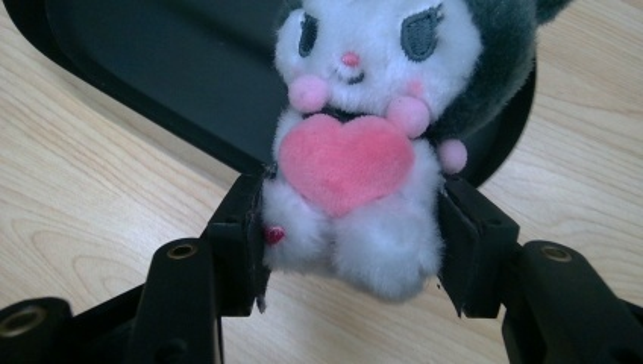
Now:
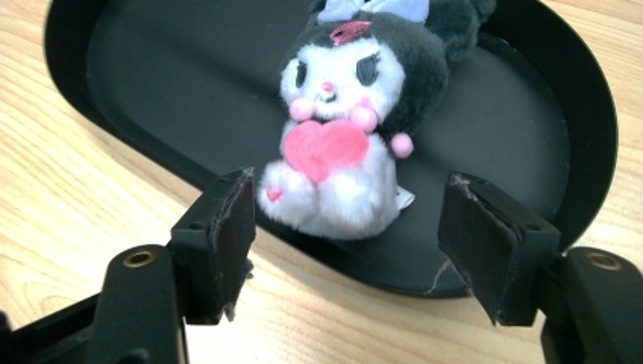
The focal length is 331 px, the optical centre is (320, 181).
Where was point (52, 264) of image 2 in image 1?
[36, 203]
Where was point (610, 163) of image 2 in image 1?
[527, 111]
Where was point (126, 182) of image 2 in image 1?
[101, 126]
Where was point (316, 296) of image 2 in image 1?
hidden
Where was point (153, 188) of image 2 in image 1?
[128, 132]
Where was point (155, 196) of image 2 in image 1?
[130, 139]
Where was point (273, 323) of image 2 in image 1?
hidden
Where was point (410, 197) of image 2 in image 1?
hidden
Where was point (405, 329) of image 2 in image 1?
hidden
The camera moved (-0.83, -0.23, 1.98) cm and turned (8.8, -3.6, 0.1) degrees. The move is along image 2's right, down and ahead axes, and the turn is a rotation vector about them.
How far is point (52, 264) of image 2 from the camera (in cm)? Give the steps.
In image 1: (36, 203)
Lens distortion: small
Corrected for the turn = (36, 203) rotated by (-8.8, 3.6, -0.1) degrees = (65, 253)
Parallax in x = 65 − 52 = 13 px
Pixels from centre = 65 − 320 = -255 px
Depth = (focal length × move right − pixels from centre × move ahead) / parallax = (331 × (-0.83) − (-255) × 1.98) / 13 = (-274.73 − (-504.9)) / 13 = 230.17 / 13 = 17.7 cm
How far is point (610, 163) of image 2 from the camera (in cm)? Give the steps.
In image 1: (527, 111)
Lens distortion: small
Corrected for the turn = (527, 111) rotated by (-8.8, 3.6, -0.1) degrees = (552, 161)
Parallax in x = 552 − 610 = -58 px
Pixels from centre = 552 − 320 = 232 px
Depth = (focal length × move right − pixels from centre × move ahead) / parallax = (331 × (-0.83) − 232 × 1.98) / (-58) = (-274.73 − 459.36) / (-58) = -734.09 / (-58) = 12.7 cm
